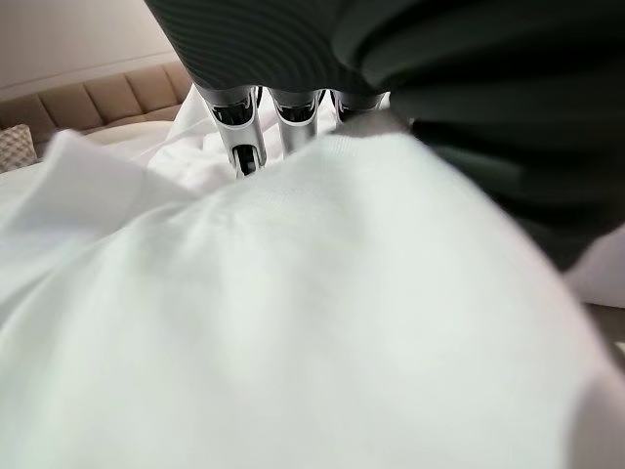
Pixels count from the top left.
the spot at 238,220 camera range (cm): 7.0
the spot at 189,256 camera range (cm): 6.8
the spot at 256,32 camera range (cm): 5.9
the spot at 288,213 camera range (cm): 6.8
